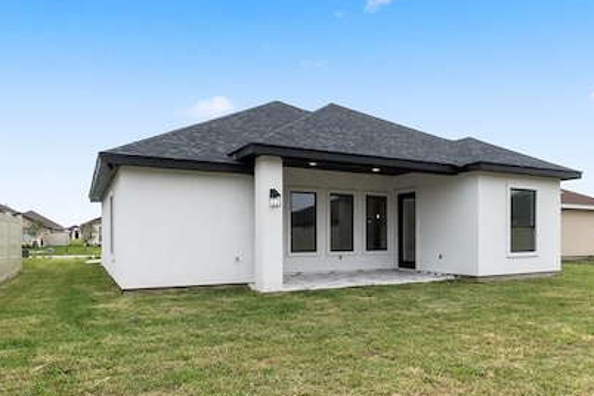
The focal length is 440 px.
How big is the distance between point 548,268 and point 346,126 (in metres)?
6.57

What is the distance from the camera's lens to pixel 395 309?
697cm

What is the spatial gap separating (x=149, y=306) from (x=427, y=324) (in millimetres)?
4428

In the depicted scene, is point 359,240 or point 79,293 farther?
point 359,240

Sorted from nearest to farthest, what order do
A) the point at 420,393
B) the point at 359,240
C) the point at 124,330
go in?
1. the point at 420,393
2. the point at 124,330
3. the point at 359,240

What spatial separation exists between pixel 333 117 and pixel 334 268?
4067 mm

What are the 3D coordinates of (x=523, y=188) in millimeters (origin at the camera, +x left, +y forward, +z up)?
(-5784, 11225, 245)

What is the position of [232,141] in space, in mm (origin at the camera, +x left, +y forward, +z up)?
(1501, 10499, 1334)

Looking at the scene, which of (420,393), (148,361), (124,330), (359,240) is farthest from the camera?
(359,240)

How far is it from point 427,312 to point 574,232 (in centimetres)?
1601

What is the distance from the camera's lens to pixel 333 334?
212 inches

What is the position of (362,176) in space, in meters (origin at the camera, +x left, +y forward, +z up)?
(-1.82, 12.25, 0.59)

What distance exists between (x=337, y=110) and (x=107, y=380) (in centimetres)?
1039

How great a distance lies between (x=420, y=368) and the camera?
404cm

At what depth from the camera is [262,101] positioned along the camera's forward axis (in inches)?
610

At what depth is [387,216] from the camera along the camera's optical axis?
42.0 feet

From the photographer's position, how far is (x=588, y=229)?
19804 mm

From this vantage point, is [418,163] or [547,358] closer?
[547,358]

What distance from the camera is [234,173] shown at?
31.1 ft

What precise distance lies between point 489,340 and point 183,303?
4.89 metres

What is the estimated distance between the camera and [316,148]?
29.7 ft

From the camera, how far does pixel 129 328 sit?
575cm

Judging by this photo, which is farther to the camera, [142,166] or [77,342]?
[142,166]
